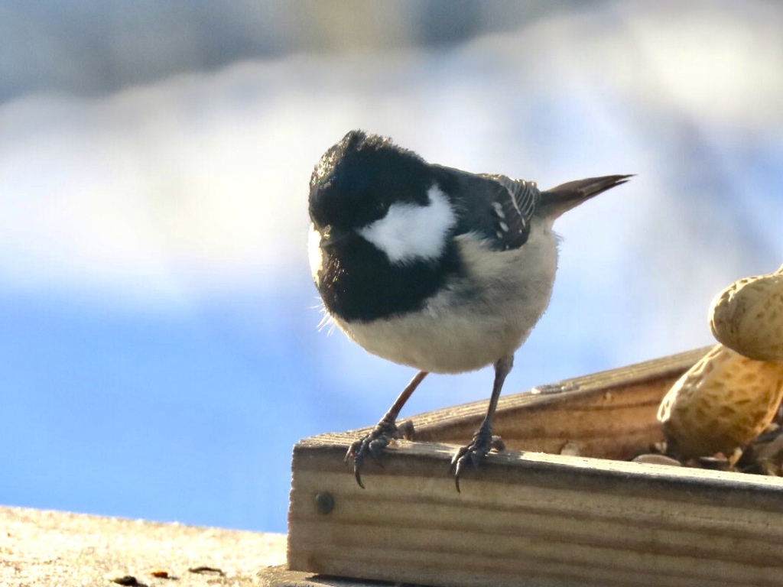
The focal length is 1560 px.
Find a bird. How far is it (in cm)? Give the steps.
Location: (433, 267)
Edge pixels: (390, 139), (484, 458)
Size in the image = √((484 − 390)² + (458 − 139)²) = 333 px
True size ≈ 7.8 cm
Depth = focal length × true size ÷ size in the image = 1560 × 7.8 ÷ 333 = 36.5 cm
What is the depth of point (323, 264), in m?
0.37
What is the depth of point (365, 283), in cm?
35.9
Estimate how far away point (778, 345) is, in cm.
39.0
